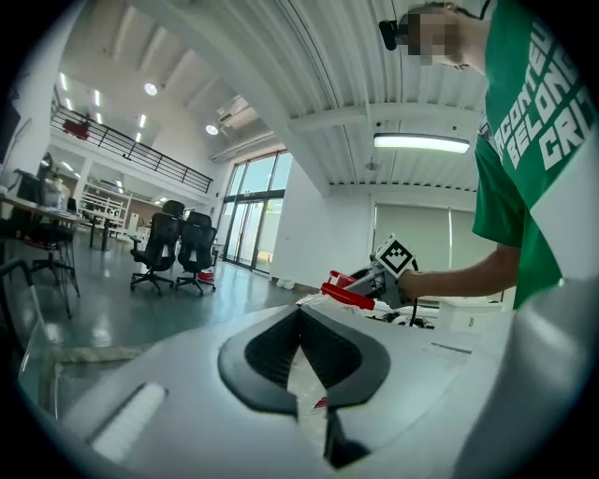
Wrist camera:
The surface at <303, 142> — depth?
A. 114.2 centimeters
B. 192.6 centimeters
B. 192.6 centimeters
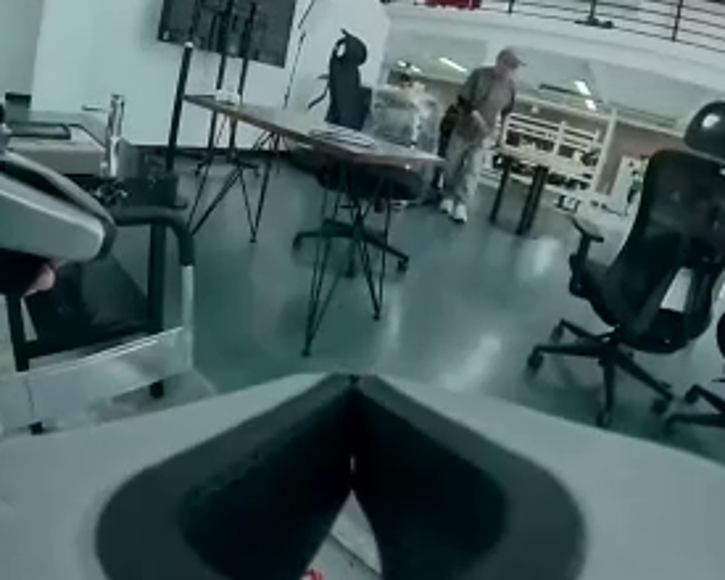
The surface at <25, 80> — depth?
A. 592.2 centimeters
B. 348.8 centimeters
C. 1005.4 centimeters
B. 348.8 centimeters
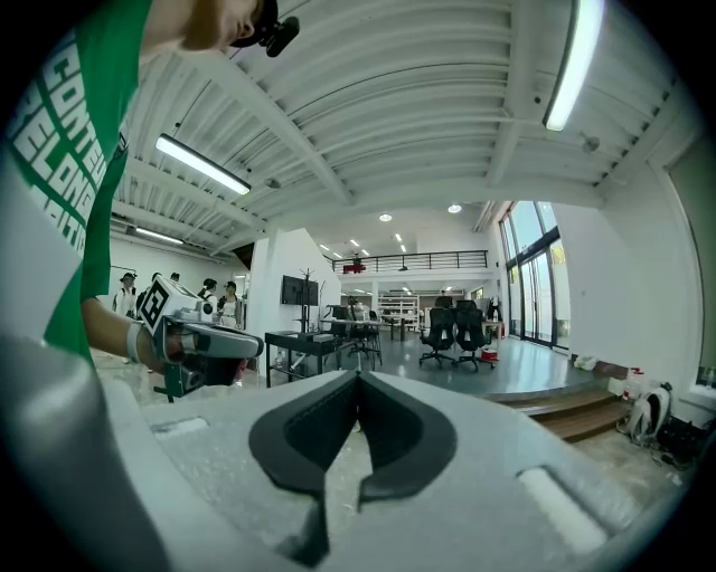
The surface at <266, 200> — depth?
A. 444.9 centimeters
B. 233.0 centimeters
B. 233.0 centimeters
